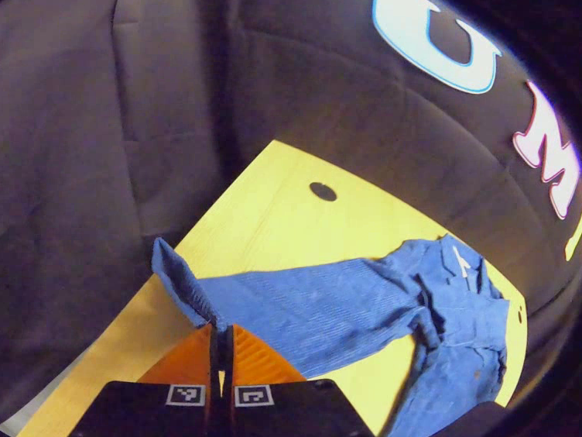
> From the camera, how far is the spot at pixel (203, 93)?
Approximately 50 centimetres
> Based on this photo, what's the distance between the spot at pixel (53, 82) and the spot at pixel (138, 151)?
Approximately 32 centimetres
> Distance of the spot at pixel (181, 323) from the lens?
Approximately 21 centimetres
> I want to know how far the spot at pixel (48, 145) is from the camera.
Approximately 29 centimetres
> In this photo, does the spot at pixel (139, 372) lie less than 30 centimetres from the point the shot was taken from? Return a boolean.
True
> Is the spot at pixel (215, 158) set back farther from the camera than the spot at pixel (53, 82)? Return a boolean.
True
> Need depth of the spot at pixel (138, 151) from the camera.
Approximately 52 centimetres
